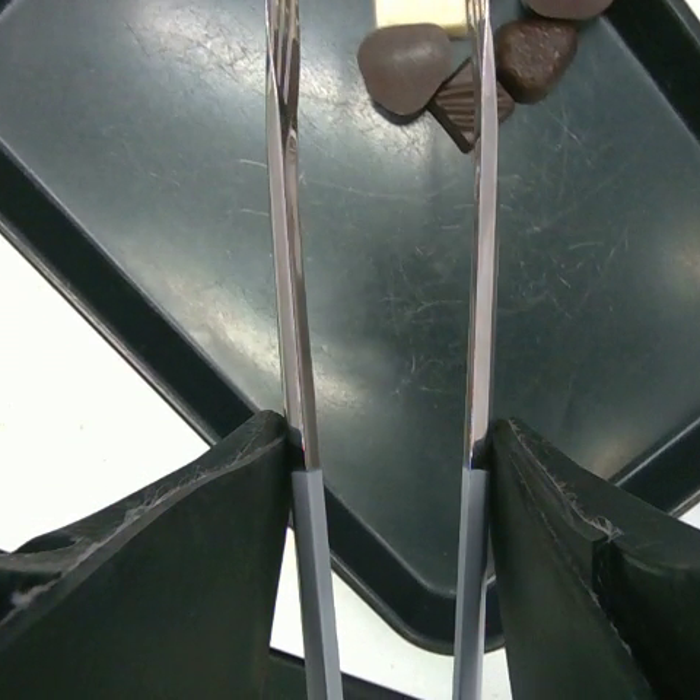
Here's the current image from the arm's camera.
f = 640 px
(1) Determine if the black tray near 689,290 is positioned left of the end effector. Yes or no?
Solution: No.
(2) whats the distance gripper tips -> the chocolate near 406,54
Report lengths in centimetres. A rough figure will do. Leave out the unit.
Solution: 15
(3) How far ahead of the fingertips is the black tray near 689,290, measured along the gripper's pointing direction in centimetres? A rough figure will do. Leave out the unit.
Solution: 11
